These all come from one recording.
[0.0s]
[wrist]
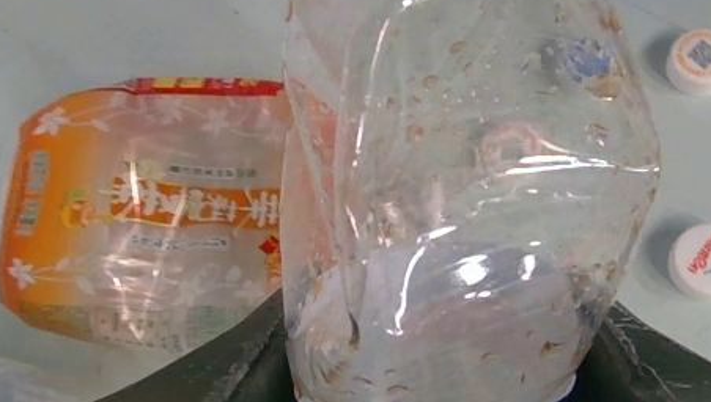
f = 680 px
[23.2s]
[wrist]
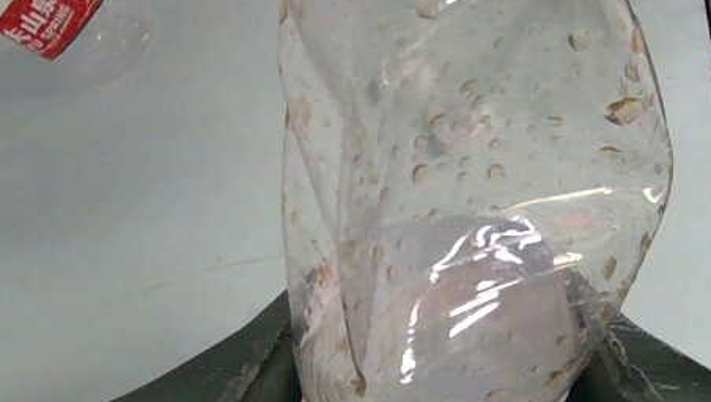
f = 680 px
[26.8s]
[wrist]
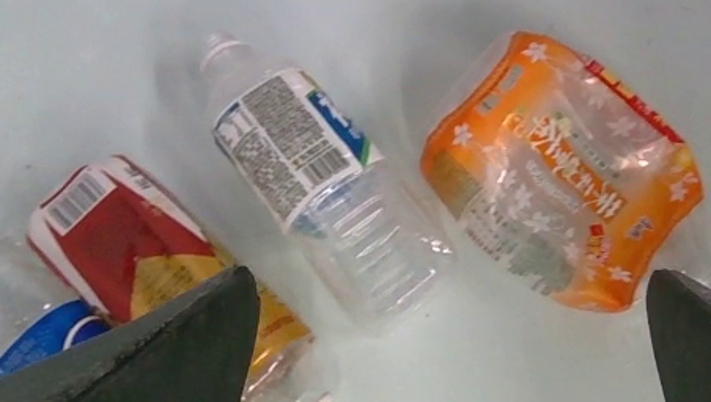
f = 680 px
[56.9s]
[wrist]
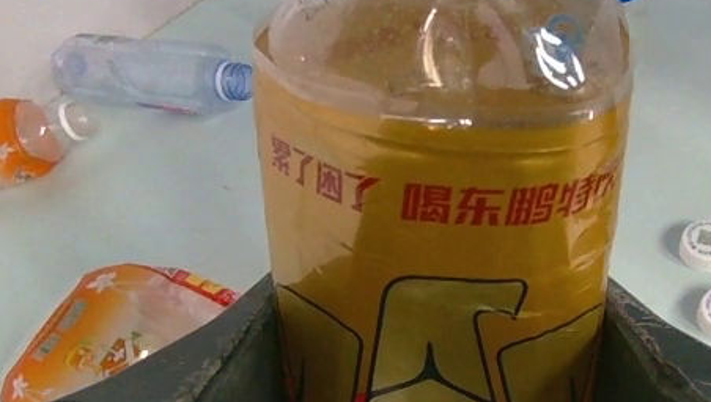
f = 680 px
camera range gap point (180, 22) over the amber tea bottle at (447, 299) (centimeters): 59.4
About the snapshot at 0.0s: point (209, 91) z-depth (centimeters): 30.7
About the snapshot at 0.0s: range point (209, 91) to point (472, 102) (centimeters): 23.8
